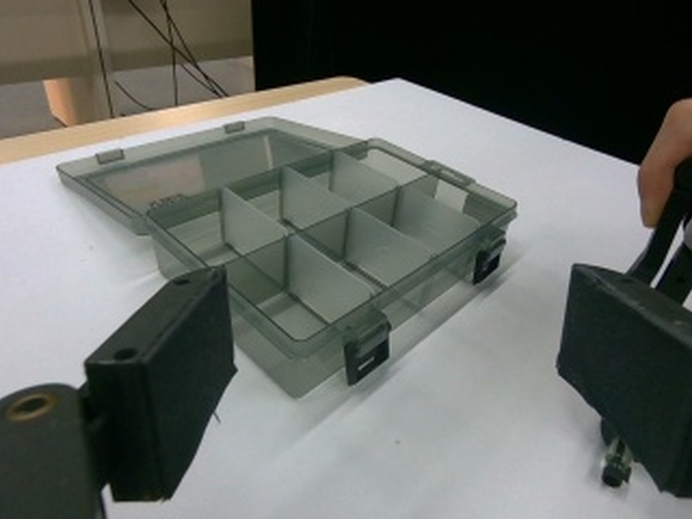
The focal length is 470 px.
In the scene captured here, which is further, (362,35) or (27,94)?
(27,94)

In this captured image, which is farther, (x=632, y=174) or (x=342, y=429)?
(x=632, y=174)

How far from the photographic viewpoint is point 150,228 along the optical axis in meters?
0.25

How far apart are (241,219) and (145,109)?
1.98m

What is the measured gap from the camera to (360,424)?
21.3cm

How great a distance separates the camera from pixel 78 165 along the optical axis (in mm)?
357

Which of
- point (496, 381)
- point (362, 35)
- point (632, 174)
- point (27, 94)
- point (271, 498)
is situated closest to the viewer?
point (271, 498)

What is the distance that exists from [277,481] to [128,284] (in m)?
0.15

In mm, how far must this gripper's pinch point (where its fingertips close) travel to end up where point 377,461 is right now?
117

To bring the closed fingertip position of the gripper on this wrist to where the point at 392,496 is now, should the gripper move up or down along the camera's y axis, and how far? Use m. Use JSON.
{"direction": "down", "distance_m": 0.088}

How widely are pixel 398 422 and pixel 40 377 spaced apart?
0.541 feet

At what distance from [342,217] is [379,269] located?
0.127 ft

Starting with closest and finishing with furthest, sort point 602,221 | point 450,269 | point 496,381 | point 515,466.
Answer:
point 515,466 → point 496,381 → point 450,269 → point 602,221

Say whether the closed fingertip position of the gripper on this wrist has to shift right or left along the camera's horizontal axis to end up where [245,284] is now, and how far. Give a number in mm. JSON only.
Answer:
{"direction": "left", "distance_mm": 66}

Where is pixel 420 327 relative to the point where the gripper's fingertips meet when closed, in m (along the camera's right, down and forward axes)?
(0.029, 0.031, 0.154)

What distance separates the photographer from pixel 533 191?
0.42 metres

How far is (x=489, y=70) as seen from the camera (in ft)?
3.17

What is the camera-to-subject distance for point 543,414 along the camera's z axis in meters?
0.23

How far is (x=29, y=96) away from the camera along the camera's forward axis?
2.08 metres

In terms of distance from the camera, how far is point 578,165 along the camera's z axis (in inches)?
19.07

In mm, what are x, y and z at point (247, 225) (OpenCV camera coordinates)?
(-58, -20, 281)

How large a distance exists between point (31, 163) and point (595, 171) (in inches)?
20.24

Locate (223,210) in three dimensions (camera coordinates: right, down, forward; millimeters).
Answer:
(-75, -30, 292)

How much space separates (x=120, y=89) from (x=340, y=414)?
2.29 m

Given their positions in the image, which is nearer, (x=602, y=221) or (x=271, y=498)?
(x=271, y=498)

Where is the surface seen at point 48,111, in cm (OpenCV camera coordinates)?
(-122.8, -61.3, 196.9)

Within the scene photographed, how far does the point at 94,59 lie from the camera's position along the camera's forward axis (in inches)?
57.24
